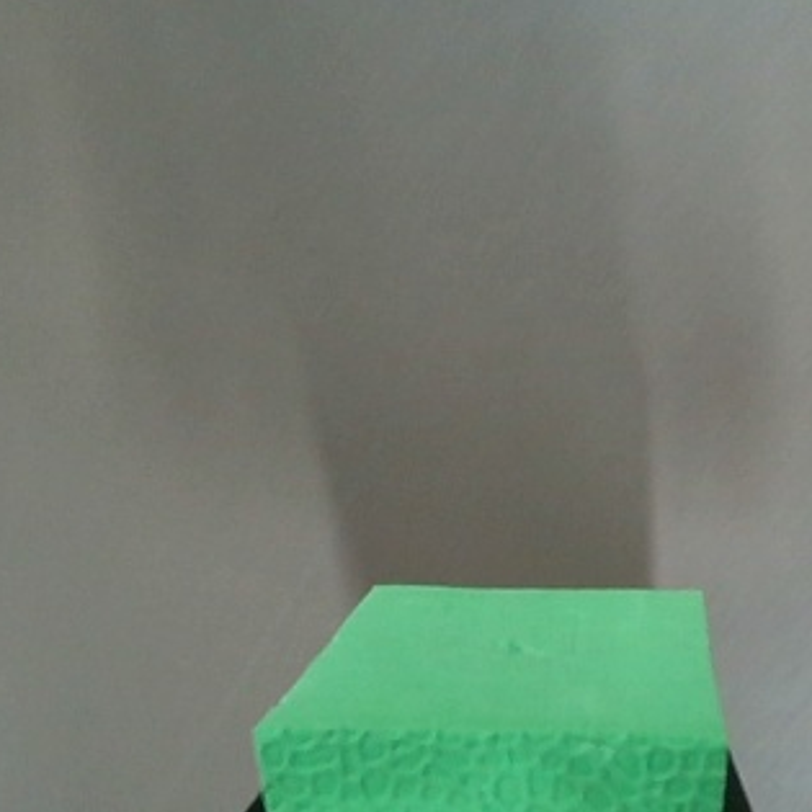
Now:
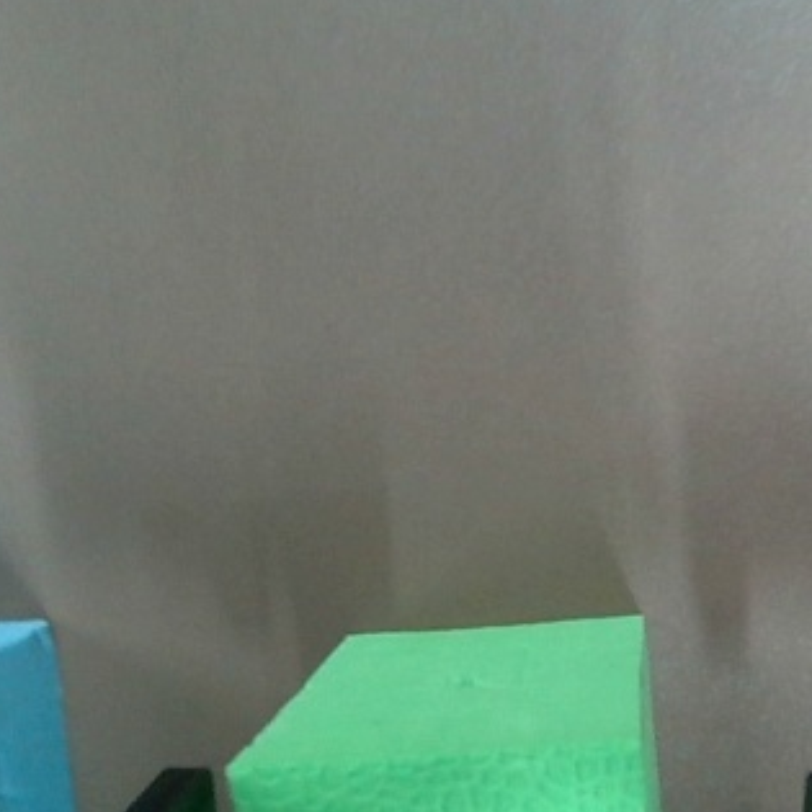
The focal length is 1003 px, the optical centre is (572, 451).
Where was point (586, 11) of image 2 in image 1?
[210, 650]
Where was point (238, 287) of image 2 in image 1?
out of view
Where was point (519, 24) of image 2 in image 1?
[161, 660]
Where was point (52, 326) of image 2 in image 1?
out of view
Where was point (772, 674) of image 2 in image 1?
out of view
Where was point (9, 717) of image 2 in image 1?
out of view
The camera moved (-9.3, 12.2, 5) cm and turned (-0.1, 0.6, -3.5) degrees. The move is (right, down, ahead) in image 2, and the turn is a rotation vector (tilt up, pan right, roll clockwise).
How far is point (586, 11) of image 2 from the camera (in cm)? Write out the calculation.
In image 1: (210, 650)
Lens distortion: small
Without the rotation = (210, 650) rotated by (0.1, -0.6, 3.5) degrees = (187, 626)
Parallax in y = 626 - 11 = 615 px
Pixels from centre = 626 - 451 = 175 px
Depth = (focal length · move down - pixels from centre · move ahead) / parallax = (1003 · 12.2 - 175 · 5) / 615 = (12236.6 - 875) / 615 = 11361.6 / 615 = 18.5 cm
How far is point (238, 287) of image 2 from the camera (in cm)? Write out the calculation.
In image 1: out of view, so can't triangulate
Depth ≈ 19.3 cm
